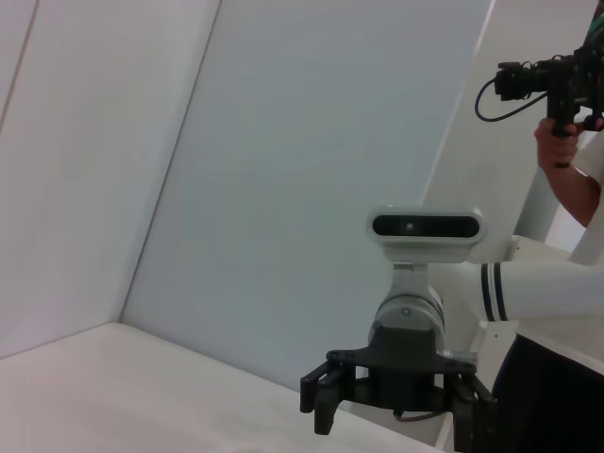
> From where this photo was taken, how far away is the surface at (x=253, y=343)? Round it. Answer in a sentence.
The distance between the lens and the surface at (x=253, y=343) is 35in.
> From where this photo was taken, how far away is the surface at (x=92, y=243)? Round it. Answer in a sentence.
The distance between the lens and the surface at (x=92, y=243) is 29in.
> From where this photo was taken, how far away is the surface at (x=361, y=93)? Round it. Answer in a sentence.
The distance between the lens and the surface at (x=361, y=93) is 32in.
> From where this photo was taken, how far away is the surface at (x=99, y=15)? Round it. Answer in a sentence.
The distance between the lens and the surface at (x=99, y=15) is 24in.
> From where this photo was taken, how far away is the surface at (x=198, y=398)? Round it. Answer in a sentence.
The distance between the lens and the surface at (x=198, y=398) is 29in.
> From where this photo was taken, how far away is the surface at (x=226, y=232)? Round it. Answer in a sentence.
The distance between the lens and the surface at (x=226, y=232) is 34in.
